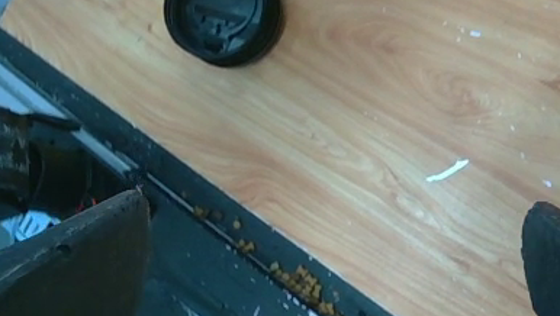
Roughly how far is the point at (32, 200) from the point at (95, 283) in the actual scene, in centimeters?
47.1 centimeters
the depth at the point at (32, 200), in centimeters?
56.2 centimeters
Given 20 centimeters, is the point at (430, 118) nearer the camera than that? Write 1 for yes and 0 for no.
0
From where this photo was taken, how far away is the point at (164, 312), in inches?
21.7 inches
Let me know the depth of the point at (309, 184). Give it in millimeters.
505 millimeters
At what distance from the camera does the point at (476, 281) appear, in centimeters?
42.3 centimeters
